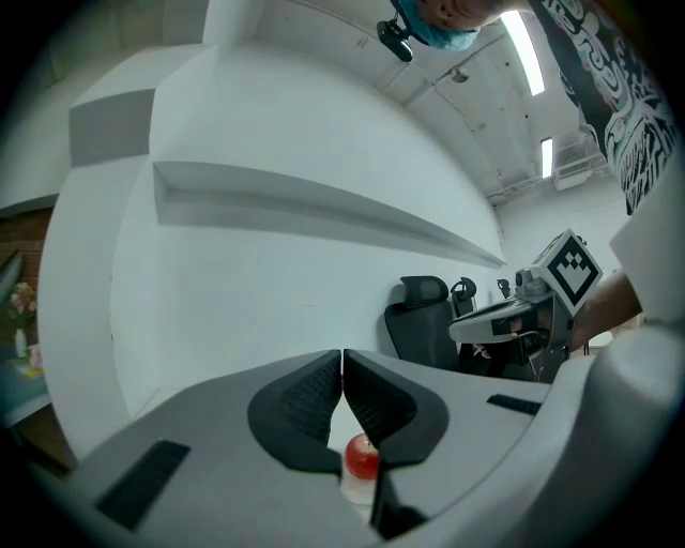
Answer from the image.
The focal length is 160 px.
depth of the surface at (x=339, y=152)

In this image, the depth of the surface at (x=339, y=152) is roughly 64.1 centimetres.

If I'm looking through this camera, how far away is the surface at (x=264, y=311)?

The depth of the surface at (x=264, y=311) is 54.8 centimetres.

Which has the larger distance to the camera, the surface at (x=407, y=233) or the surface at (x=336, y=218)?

In terms of distance to the camera, between the surface at (x=407, y=233) and the surface at (x=336, y=218) the larger belongs to the surface at (x=407, y=233).

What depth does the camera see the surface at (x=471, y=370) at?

Seen from the camera, the surface at (x=471, y=370) lies at a depth of 78.8 centimetres.

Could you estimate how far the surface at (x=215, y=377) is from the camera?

The scene depth at the surface at (x=215, y=377) is 41.6 centimetres.

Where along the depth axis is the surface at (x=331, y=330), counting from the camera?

The distance between the camera and the surface at (x=331, y=330) comes out to 66.7 centimetres.

